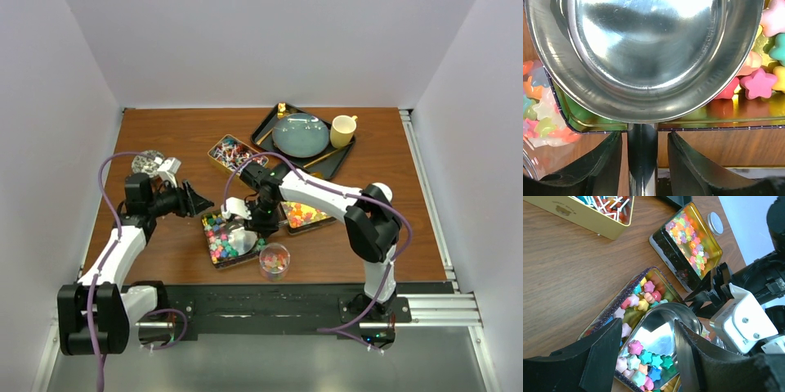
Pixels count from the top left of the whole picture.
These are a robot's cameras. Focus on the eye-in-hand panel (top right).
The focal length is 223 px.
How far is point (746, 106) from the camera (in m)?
0.16
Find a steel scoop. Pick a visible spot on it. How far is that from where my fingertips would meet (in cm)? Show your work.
Where the fingertips would meet: pixel (644, 135), depth ≈ 14.9 cm
Steel scoop: pixel (642, 37), depth ≈ 12.7 cm
Forward = object depth - fingertip depth = 12.7 - 14.9 = -2.2 cm
Right of the fingertips ≈ -0.1 cm
Down from the fingertips ≈ -5.8 cm
Straight-line distance = √(forward² + right² + down²) = √((-2.2)² + (-0.1)² + (-5.8)²) = 6.2 cm
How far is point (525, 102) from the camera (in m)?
0.19
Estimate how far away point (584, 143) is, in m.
0.23
